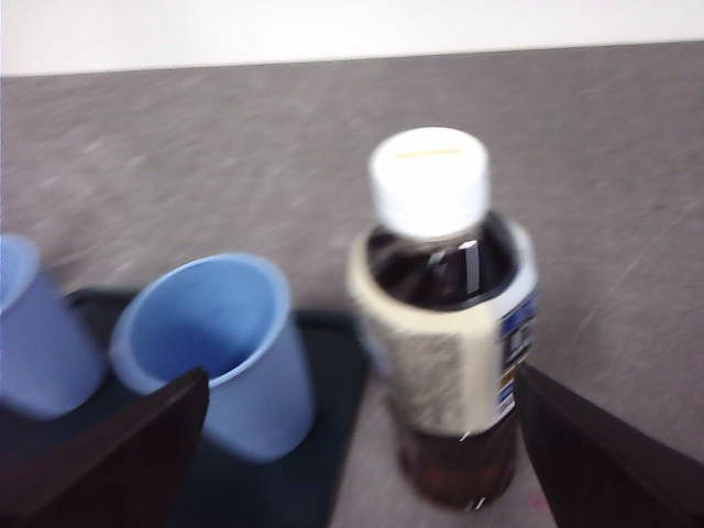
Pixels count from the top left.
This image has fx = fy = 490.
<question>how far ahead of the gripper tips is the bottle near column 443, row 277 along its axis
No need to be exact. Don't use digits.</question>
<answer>three centimetres</answer>
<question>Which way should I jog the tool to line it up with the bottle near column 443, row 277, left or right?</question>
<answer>right</answer>
